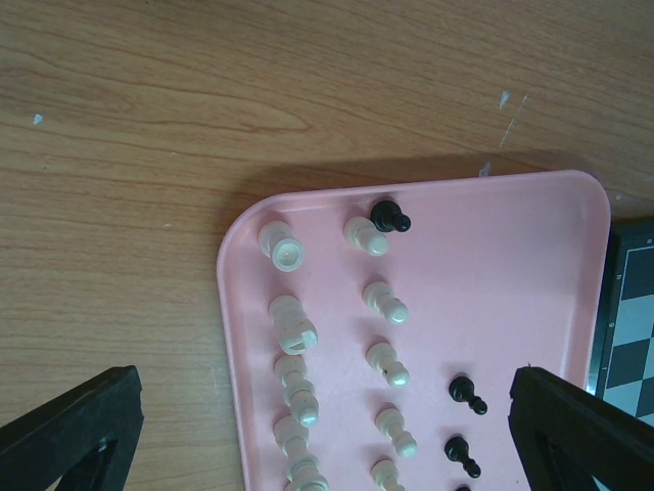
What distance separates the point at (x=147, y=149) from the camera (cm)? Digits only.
16.6

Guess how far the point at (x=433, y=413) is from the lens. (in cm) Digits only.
24.3

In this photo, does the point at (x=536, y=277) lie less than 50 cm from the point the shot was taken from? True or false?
true

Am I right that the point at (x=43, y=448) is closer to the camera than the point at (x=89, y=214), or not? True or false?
true

